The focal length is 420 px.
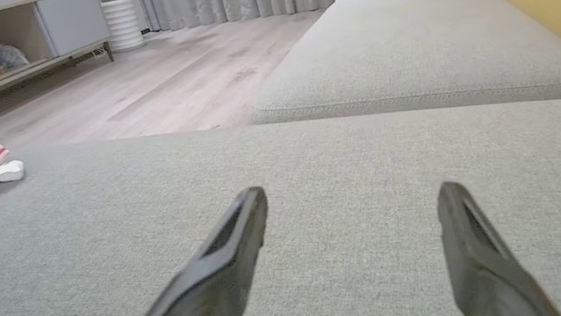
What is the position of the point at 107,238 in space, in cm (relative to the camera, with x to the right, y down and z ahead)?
(-12.4, 5.9, 33.1)

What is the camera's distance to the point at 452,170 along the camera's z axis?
0.987ft

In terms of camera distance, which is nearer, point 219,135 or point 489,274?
point 489,274

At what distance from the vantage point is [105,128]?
1.865 m

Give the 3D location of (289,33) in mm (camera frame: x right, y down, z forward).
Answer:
(68, -862, 2981)

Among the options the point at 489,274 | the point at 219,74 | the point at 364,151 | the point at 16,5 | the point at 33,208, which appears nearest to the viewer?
the point at 489,274

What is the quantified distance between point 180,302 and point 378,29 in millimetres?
844

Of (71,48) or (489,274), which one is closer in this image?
(489,274)

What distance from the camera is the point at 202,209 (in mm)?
332

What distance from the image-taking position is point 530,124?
354 mm

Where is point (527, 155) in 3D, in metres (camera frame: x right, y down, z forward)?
(0.186, -0.002, 0.299)

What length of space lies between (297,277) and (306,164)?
0.432 feet

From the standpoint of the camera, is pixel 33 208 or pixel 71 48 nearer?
pixel 33 208

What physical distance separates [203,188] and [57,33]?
2.784 meters

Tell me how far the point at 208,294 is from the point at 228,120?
5.275 feet

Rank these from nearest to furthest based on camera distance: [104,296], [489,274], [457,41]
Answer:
[489,274] → [104,296] → [457,41]

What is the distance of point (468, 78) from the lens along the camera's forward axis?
58.7 cm

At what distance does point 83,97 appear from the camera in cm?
243.2

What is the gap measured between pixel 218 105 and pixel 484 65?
4.525 ft

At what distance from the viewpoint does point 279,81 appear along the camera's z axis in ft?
2.395

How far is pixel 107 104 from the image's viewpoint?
7.270ft

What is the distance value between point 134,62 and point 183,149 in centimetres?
276.4

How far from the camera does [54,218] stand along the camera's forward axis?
38.1 centimetres
